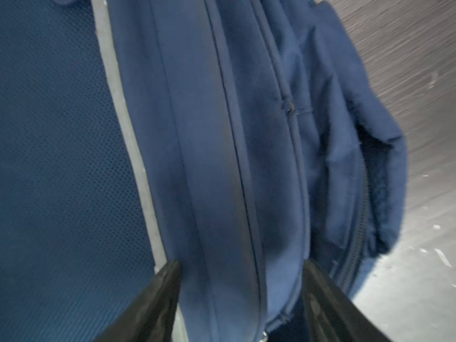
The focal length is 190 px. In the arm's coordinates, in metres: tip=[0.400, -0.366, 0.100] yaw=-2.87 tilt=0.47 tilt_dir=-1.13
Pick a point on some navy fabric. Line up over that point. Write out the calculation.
Navy fabric: pixel (54, 246)
Where the gripper would land: (237, 270)
Error right in the picture: about -0.097 m
Error up in the picture: about 0.011 m
Picture right, in the arm's axes = (cos(yaw), sin(yaw)) = (cos(-2.87), sin(-2.87)) = (-0.963, -0.268)
Picture up, in the arm's axes = (-sin(yaw), cos(yaw)) = (0.268, -0.963)
Move = error right * picture right + error up * picture up = -0.097 * (-0.963, -0.268) + 0.011 * (0.268, -0.963) = (0.096, 0.015) m
Target = tip + move = (0.400, -0.366) + (0.096, 0.015) = (0.496, -0.351) m
Length of the move = sqrt(0.096^2 + 0.015^2) = 0.097 m
Lined up before moving (within 0.02 m)? 0.097 >= 0.02, so no
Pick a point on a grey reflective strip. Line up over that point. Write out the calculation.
Grey reflective strip: pixel (103, 31)
Where the gripper would land: (237, 270)
Error right in the picture: about -0.059 m
Error up in the picture: about 0.107 m
Picture right, in the arm's axes = (cos(yaw), sin(yaw)) = (cos(-2.87), sin(-2.87)) = (-0.963, -0.268)
Picture up, in the arm's axes = (-sin(yaw), cos(yaw)) = (0.268, -0.963)
Move = error right * picture right + error up * picture up = -0.059 * (-0.963, -0.268) + 0.107 * (0.268, -0.963) = (0.085, -0.087) m
Target = tip + move = (0.400, -0.366) + (0.085, -0.087) = (0.485, -0.453) m
Length of the move = sqrt(0.085^2 + (-0.087)^2) = 0.122 m
Lined up before moving (within 0.02 m)? 0.122 >= 0.02, so no
